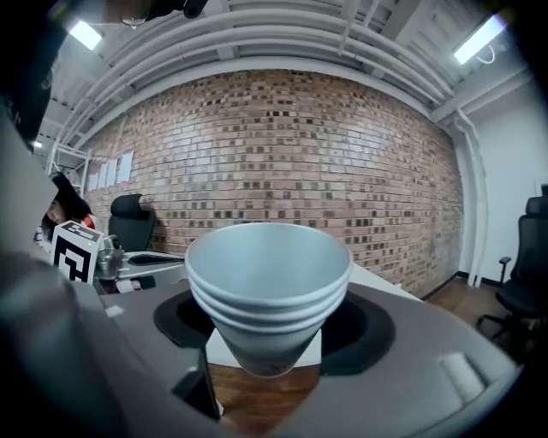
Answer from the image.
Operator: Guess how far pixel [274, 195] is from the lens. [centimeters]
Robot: 74.8 centimeters
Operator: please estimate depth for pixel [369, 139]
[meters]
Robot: 0.758 meters
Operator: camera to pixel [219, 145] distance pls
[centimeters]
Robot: 74.8 centimeters
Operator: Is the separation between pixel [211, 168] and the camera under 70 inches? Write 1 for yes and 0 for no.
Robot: 1
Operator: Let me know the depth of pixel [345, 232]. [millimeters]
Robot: 750 millimeters
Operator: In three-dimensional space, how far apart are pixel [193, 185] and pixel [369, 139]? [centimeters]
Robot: 128.9 centimeters
